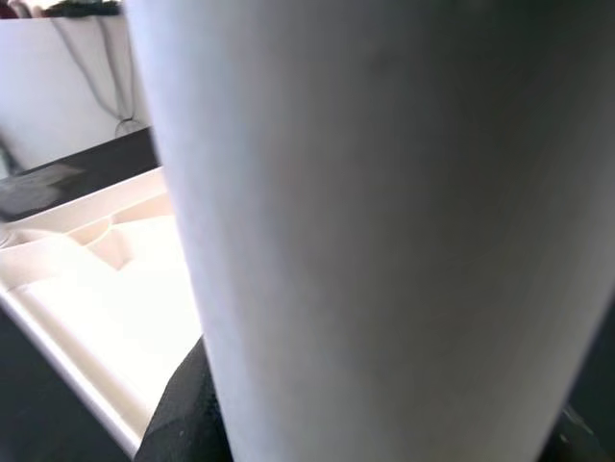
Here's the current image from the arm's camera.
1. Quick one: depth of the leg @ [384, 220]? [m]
Roughly 0.045 meters.
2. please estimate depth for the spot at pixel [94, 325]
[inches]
It's roughly 8.0 inches from the lens.
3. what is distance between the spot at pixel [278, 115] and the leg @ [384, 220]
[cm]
Looks like 1.7 centimeters.
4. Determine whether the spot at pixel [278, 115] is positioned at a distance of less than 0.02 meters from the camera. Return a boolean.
false
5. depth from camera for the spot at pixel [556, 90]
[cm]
Estimated at 4.1 centimeters.
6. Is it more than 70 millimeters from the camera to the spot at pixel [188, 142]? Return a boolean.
false
